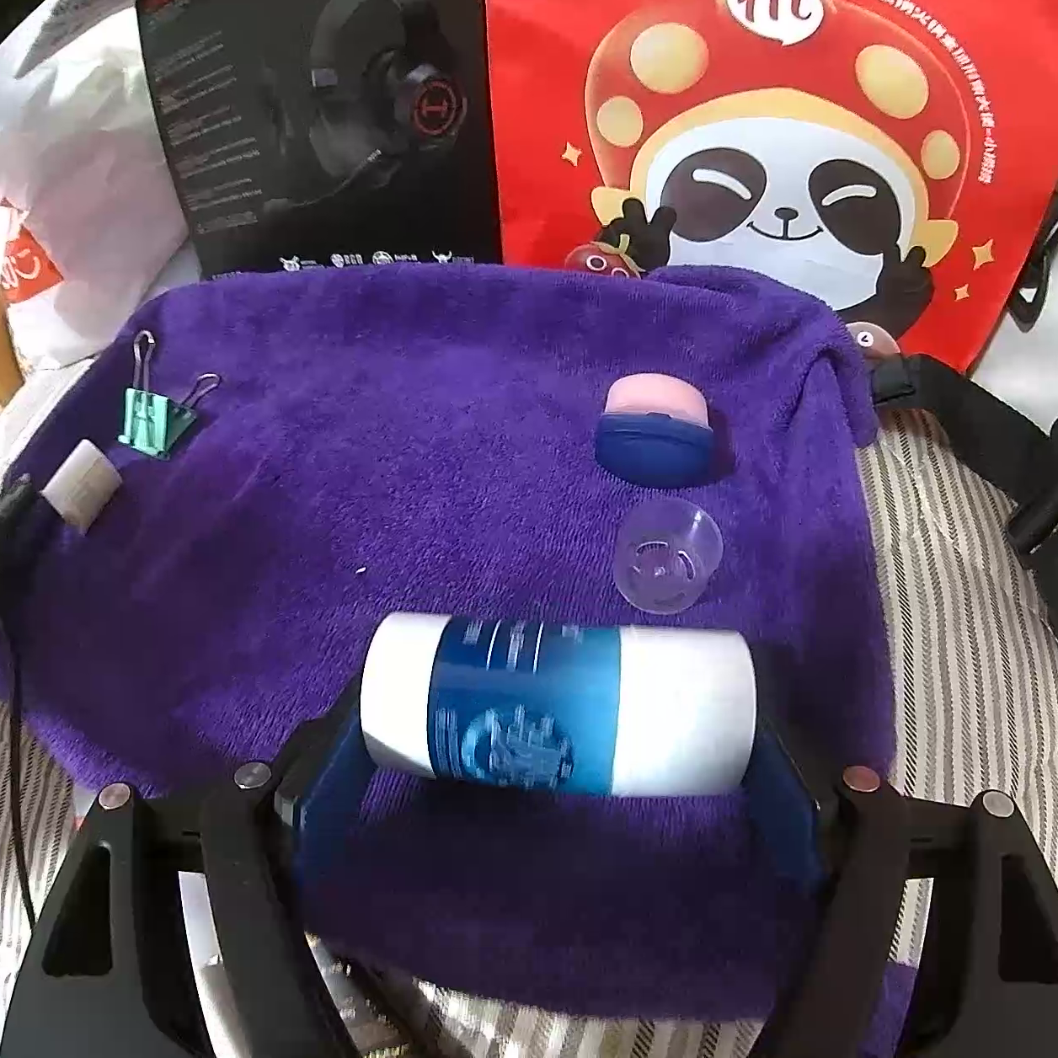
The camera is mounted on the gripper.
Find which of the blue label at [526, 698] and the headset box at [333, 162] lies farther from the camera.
The headset box is farther.
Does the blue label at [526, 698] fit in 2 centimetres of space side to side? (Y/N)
N
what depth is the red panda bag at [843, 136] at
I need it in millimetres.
119 millimetres from the camera.
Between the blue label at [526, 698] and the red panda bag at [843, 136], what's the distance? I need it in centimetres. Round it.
Around 20 centimetres.
